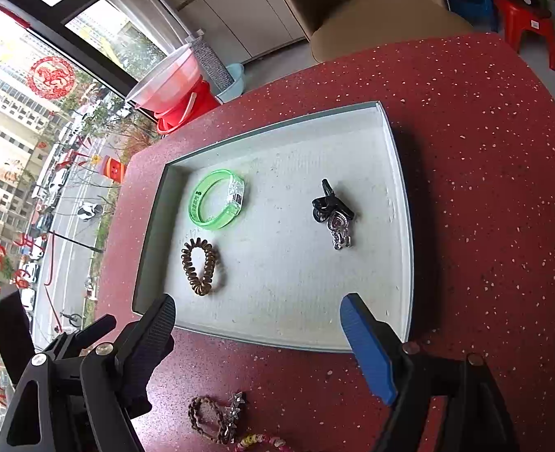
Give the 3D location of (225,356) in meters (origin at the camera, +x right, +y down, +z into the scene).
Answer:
(-0.050, 0.130, 0.224)

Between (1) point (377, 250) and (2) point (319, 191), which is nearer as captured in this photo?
(1) point (377, 250)

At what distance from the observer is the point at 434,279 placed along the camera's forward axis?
0.17 m

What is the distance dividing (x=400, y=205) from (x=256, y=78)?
145.4 cm

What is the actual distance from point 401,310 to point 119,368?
0.18 m

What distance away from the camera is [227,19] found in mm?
1086

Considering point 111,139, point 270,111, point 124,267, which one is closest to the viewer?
point 270,111

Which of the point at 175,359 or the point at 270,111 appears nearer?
the point at 175,359

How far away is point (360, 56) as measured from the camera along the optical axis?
0.942 feet

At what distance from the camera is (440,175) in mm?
192

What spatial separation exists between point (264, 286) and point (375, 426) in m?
0.16

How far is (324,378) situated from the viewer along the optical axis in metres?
0.18

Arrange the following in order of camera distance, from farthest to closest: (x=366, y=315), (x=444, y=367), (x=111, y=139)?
1. (x=111, y=139)
2. (x=366, y=315)
3. (x=444, y=367)

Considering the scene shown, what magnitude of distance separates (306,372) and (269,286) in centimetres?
8.5

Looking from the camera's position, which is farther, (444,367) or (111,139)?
(111,139)

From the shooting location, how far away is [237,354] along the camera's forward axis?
0.22 m

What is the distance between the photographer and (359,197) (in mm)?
219

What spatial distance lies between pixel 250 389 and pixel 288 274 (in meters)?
0.12

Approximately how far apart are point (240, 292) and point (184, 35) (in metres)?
1.52

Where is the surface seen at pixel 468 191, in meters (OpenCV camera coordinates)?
(0.169, -0.031, 0.174)

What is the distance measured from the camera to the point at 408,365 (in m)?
0.07

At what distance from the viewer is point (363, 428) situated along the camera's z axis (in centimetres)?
14.5

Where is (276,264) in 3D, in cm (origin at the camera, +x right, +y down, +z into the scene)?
(-0.1, 3.5, 23.2)
